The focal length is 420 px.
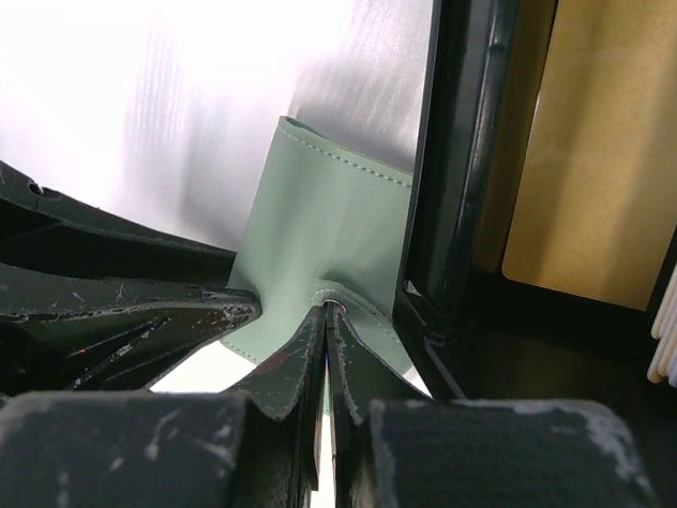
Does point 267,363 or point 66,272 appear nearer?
point 267,363

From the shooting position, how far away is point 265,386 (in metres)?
0.078

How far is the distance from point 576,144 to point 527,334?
1.94 inches

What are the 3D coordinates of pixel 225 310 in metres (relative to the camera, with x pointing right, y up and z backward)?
(-0.044, -0.022, -0.164)

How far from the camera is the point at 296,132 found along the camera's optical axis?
0.149 m

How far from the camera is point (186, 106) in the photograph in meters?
0.183

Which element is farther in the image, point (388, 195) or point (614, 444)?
point (388, 195)

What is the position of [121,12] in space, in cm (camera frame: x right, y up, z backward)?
(-9.7, 10.8, -18.6)

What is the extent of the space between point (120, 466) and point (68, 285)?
0.395ft

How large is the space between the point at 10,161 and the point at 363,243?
25.9cm

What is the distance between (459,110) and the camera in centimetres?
9.6

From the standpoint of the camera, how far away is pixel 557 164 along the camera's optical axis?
107 millimetres

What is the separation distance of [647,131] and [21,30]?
0.944ft

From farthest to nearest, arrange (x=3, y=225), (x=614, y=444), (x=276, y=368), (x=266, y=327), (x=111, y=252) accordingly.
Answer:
(x=266, y=327), (x=111, y=252), (x=3, y=225), (x=276, y=368), (x=614, y=444)

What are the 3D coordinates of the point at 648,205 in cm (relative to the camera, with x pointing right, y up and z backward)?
(7.5, 1.2, -10.0)

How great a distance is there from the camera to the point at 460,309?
10.2 centimetres

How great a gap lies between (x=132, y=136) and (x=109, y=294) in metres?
0.103

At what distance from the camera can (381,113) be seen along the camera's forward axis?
0.464ft

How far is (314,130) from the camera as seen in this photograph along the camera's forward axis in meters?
0.156

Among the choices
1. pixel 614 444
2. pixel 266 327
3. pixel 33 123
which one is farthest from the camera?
pixel 33 123

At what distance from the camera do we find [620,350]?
99mm
